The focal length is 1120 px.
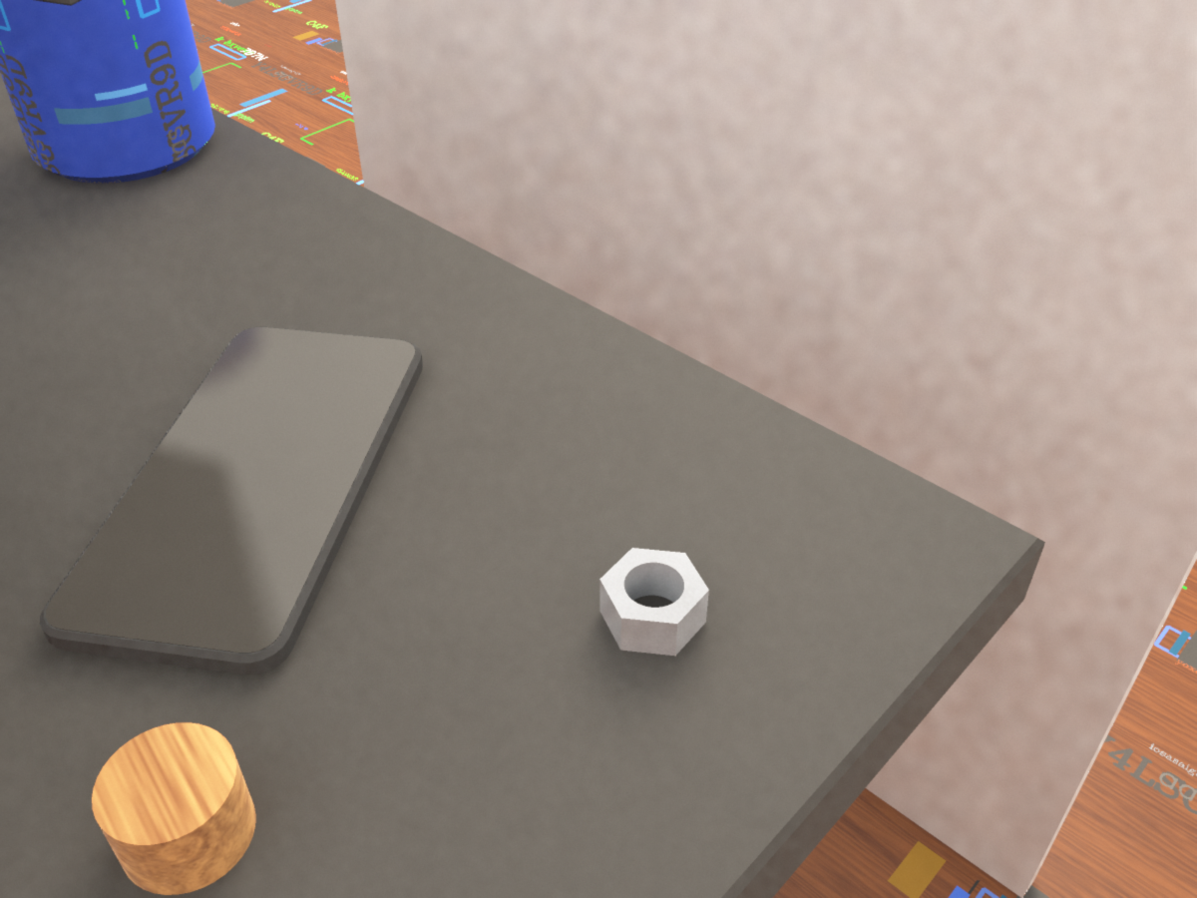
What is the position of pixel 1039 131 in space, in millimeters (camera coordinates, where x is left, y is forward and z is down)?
(-227, 577, -164)

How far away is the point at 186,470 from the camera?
346 millimetres

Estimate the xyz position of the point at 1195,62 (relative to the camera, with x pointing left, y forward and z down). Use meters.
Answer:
(-0.272, 0.511, -0.176)

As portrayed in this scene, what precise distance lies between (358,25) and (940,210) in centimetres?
54.2

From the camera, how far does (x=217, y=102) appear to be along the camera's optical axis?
203.9 centimetres

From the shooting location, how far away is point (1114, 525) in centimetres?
66.4

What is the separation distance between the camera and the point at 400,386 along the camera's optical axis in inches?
14.89

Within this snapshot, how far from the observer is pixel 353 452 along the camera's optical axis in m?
0.352

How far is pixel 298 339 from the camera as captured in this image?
0.398 metres

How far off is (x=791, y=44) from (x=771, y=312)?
0.185 m

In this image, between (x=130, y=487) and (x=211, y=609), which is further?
(x=130, y=487)

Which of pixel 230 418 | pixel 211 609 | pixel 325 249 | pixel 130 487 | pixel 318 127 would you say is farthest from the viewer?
pixel 318 127

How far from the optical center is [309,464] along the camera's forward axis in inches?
13.71

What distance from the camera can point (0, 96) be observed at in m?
0.575

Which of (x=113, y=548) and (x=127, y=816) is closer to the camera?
(x=127, y=816)

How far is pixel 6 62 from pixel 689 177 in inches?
16.83

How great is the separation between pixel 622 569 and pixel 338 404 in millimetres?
122
